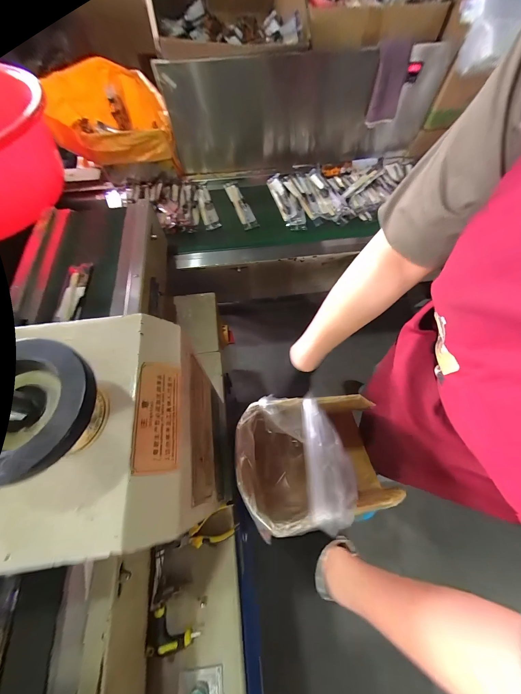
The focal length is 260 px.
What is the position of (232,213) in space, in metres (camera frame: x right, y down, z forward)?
(-0.103, -0.490, 0.940)

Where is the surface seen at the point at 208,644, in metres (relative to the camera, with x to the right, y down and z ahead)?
(-0.089, 0.513, 0.443)

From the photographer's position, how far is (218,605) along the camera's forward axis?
0.467 metres

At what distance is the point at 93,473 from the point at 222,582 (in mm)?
451

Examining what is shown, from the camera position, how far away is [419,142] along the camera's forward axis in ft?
3.400

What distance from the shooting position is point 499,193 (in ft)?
0.582

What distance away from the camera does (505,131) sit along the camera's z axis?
0.569 ft

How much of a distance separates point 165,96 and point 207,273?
0.570 m

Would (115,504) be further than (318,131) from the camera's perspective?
No

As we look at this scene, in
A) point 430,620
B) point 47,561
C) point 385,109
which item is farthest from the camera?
point 385,109

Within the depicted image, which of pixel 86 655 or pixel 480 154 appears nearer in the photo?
pixel 480 154

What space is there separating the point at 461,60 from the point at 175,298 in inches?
45.22

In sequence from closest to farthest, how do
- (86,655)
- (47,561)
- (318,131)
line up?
(47,561) < (86,655) < (318,131)

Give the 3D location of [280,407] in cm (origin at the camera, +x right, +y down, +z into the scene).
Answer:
(3.3, 10.2, 43.3)

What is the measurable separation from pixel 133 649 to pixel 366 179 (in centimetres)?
137.0

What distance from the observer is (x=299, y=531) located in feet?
1.149

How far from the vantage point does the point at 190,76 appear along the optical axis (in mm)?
765

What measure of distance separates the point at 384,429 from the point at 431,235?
1.428ft

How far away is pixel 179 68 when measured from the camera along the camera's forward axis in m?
0.719

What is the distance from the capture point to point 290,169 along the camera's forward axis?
1056 millimetres

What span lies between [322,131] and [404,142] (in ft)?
1.344

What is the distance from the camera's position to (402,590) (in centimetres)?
27.3

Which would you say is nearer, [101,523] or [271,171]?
[101,523]
